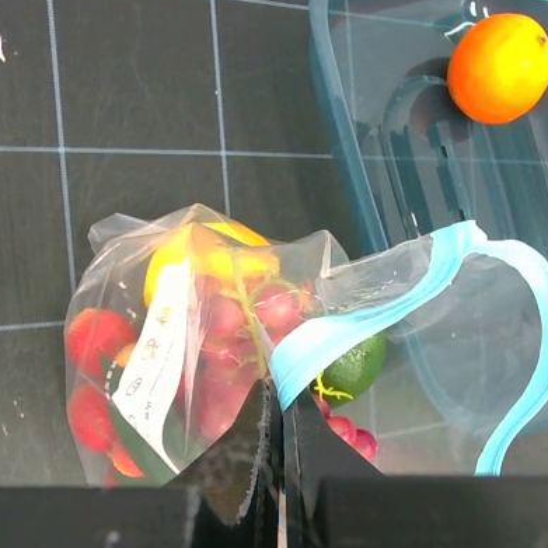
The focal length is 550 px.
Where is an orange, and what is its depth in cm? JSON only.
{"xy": [503, 60], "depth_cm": 38.7}
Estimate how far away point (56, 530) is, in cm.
3.2
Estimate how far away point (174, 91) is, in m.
0.37
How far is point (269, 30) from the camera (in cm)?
39.2
